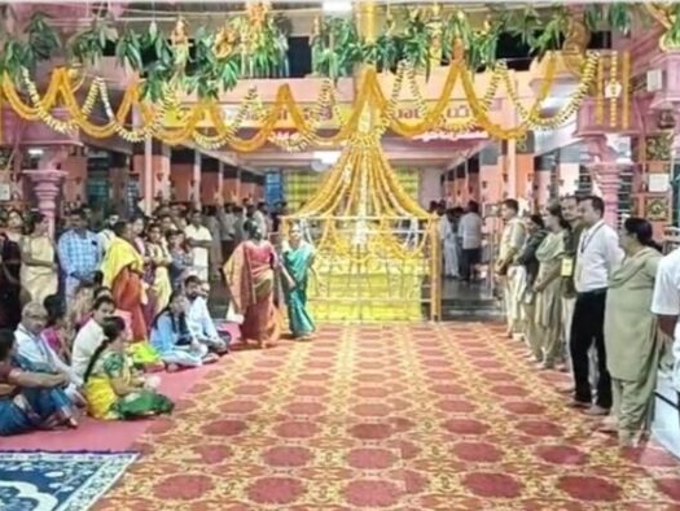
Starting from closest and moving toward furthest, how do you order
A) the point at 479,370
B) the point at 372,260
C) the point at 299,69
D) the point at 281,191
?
the point at 479,370
the point at 372,260
the point at 299,69
the point at 281,191

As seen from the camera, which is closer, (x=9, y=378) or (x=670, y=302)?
(x=670, y=302)

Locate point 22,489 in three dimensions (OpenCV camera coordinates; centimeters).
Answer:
(-136, 100, 394)

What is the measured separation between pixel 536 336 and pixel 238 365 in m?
2.36

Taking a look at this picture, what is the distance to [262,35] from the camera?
5.98 m

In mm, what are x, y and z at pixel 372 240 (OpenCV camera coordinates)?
(352, -163, 10206)

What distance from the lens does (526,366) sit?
7288mm

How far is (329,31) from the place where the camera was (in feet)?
19.2

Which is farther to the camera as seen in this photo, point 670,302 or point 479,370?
point 479,370

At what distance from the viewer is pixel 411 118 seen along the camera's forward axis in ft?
38.5

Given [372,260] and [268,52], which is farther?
[372,260]

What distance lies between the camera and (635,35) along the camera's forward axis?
7825mm

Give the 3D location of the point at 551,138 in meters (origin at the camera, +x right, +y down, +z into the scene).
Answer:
(2.92, -1.62, 13.05)

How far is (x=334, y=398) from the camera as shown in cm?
602

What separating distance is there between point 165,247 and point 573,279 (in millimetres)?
3788

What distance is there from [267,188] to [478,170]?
988cm

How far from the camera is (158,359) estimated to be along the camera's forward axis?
7.05 m

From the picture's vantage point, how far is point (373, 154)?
9.92m

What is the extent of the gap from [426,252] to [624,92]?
383 cm

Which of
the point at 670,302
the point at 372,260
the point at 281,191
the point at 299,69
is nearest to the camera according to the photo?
the point at 670,302

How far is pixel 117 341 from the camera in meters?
5.48

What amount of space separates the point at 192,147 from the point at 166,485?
1261cm

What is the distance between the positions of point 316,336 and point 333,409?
327cm
